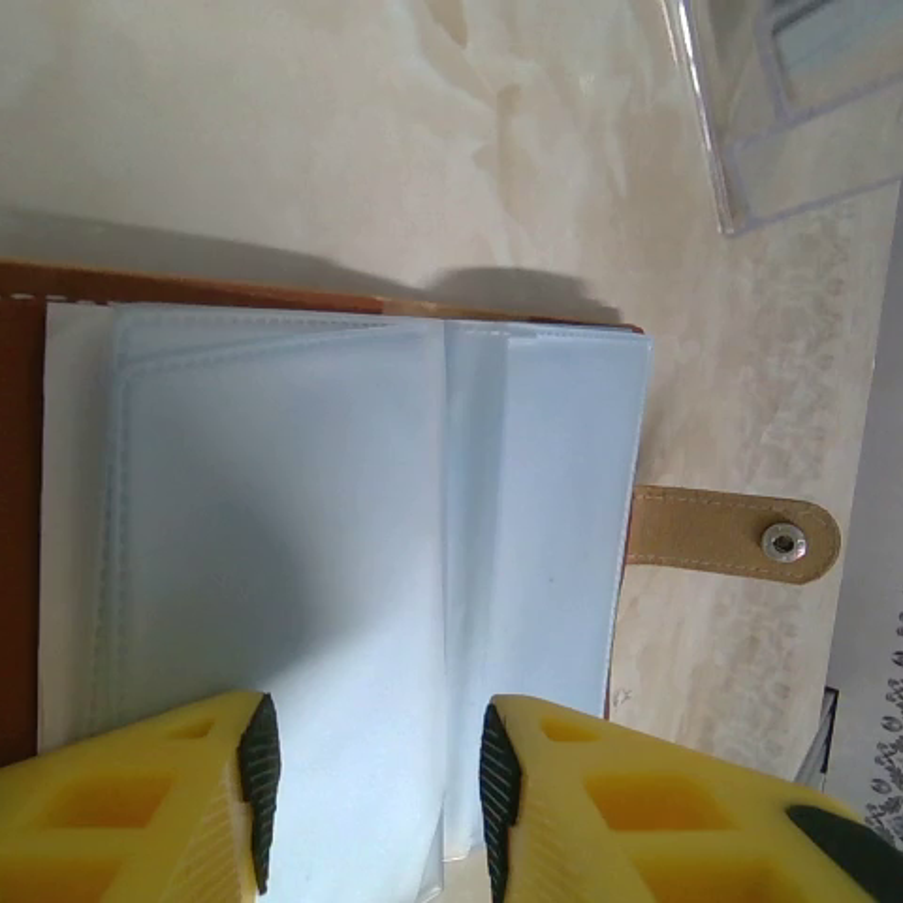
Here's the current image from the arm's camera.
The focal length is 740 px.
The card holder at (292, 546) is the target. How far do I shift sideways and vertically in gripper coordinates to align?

1.0 cm left, 2.2 cm up

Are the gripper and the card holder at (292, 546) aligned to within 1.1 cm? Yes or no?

No

